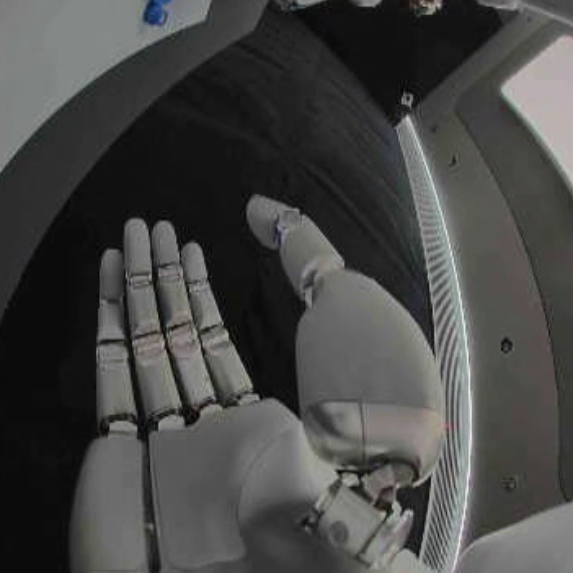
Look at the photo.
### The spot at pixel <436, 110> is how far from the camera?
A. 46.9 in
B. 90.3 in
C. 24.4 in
B

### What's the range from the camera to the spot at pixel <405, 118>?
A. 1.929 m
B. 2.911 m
B

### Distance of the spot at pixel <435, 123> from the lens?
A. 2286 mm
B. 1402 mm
A

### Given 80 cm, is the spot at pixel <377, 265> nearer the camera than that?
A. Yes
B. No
B

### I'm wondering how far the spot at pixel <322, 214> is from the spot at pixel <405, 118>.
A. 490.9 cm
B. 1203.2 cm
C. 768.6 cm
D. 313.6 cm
D

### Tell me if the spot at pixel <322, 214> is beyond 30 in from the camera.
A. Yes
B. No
A

